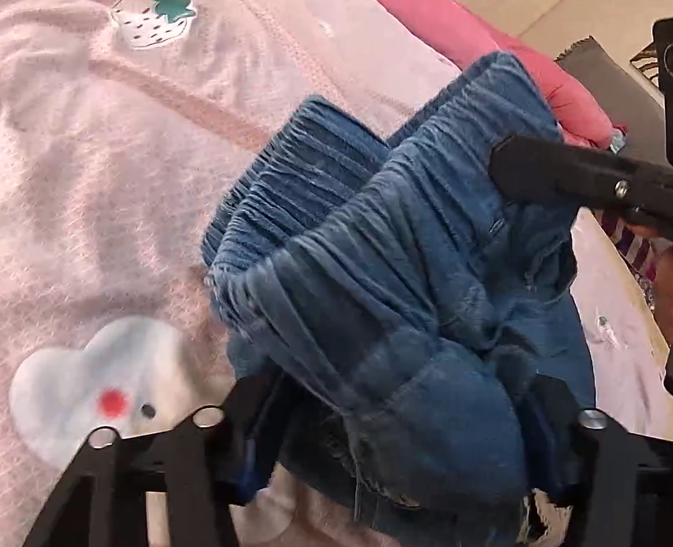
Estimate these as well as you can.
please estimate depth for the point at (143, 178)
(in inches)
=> Roughly 5.9in from the viewpoint.
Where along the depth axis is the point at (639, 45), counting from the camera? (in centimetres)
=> Depth: 149.2cm.
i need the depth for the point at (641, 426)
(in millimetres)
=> Estimated at 361mm.
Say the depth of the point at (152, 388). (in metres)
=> Looks like 0.114m.
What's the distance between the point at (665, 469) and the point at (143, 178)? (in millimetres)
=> Approximately 198mm.
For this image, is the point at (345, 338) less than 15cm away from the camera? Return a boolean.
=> True
